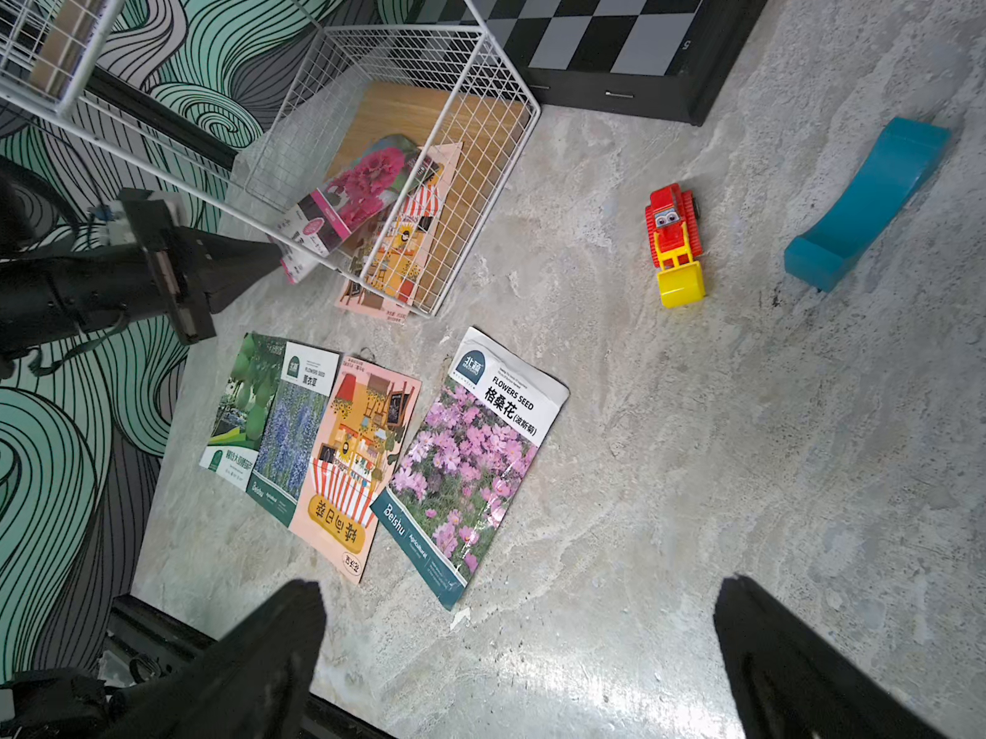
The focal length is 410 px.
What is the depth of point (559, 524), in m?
0.274
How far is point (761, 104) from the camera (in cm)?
26.3
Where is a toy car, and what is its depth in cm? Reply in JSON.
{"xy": [670, 214], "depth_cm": 25.1}
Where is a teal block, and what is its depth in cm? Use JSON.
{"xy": [823, 252], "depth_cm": 20.6}
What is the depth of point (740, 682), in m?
0.094
